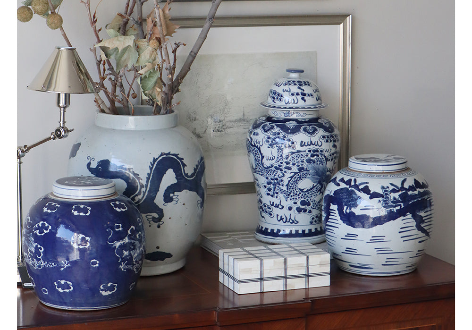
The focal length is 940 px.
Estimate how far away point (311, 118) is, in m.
2.364
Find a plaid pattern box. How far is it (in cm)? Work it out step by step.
Position in the image: (273, 267)
Edges: (220, 269), (329, 265)
Span in pixels = √((329 - 220)² + (269 - 265)²) = 109 px
True span ≈ 25.0 cm
Depth = focal length · true span / span in pixels = 940 · 25.0 / 109 = 215.6 cm
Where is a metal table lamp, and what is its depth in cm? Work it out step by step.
Position in the image: (62, 84)
Edges: (24, 284), (71, 48)
Span in pixels = √((71 - 24)² + (284 - 48)²) = 241 px
True span ≈ 52.8 cm
Depth = focal length · true span / span in pixels = 940 · 52.8 / 241 = 205.9 cm
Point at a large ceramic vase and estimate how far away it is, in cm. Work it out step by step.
Position in the image: (292, 161)
Edges: (289, 241), (296, 69)
Span in pixels = √((296 - 289)² + (241 - 69)²) = 172 px
True span ≈ 43.4 cm
Depth = focal length · true span / span in pixels = 940 · 43.4 / 172 = 237.2 cm
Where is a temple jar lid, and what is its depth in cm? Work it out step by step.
Position in the image: (294, 93)
Edges: (268, 93), (320, 94)
Span in pixels = √((320 - 268)² + (94 - 93)²) = 52 px
True span ≈ 13.0 cm
Depth = focal length · true span / span in pixels = 940 · 13.0 / 52 = 235.0 cm
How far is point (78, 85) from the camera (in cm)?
206.6
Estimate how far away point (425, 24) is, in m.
2.633
